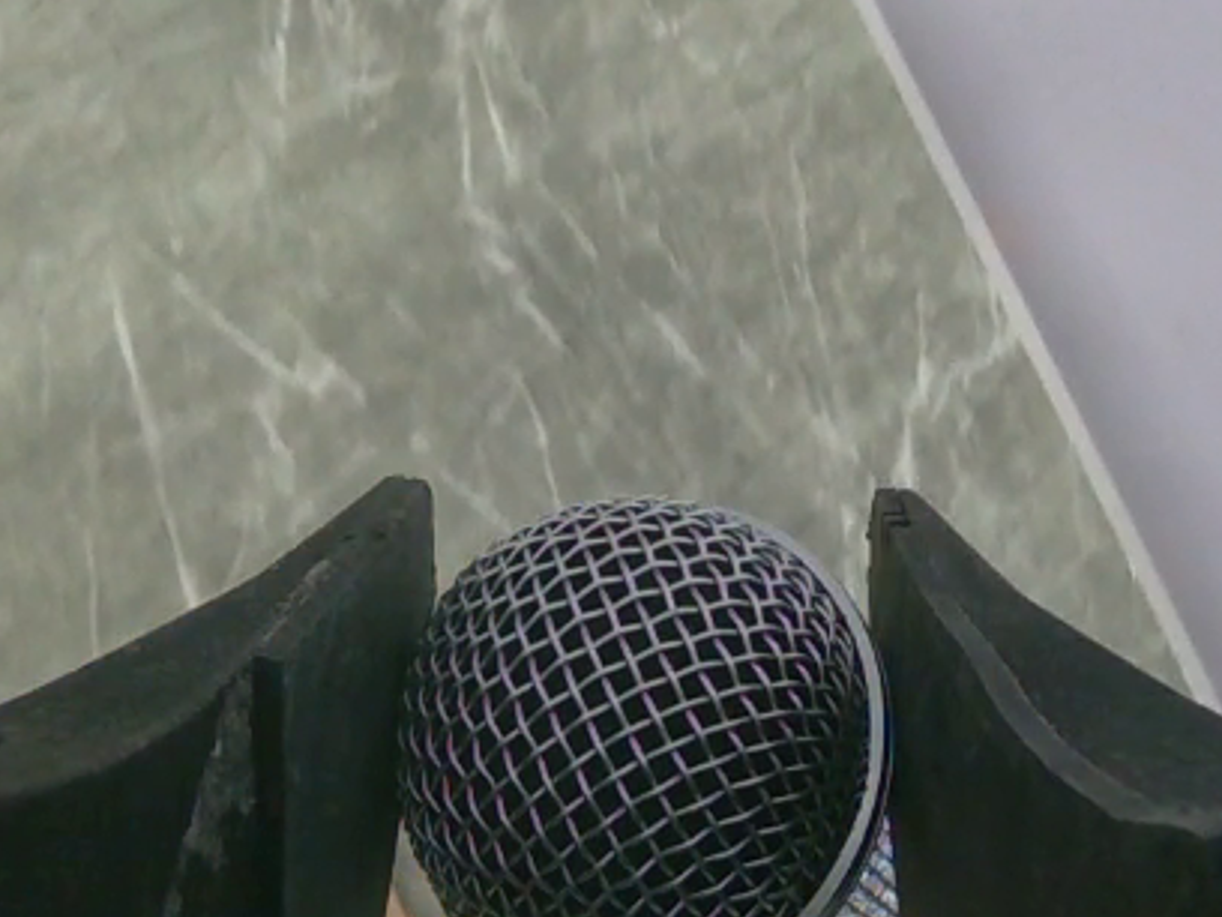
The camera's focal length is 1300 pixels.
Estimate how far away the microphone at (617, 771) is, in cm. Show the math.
Physical span ~ 4.5 cm
Edges: (402, 771), (888, 771)
Apparent span = 888 - 402 = 486 px
Depth = focal length * physical span / apparent span = 1300 * 4.5 / 486 = 12.0 cm
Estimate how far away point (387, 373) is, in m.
0.334
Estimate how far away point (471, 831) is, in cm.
11.5
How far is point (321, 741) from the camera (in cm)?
10.1
